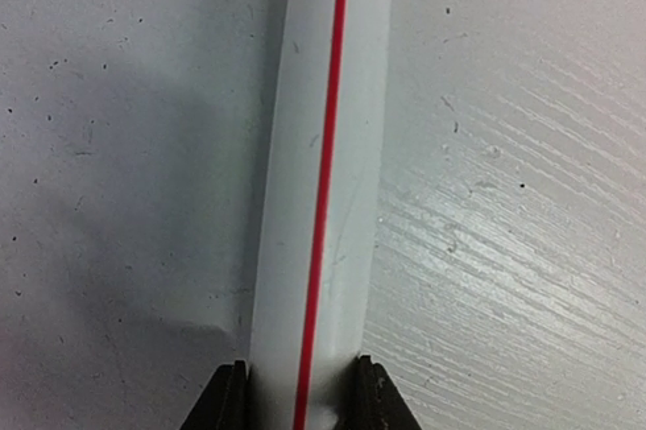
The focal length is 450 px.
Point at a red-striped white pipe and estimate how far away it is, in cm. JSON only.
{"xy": [318, 234], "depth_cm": 10.2}
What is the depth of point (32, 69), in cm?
12.0
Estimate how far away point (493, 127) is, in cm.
11.3
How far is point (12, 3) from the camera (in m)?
0.124
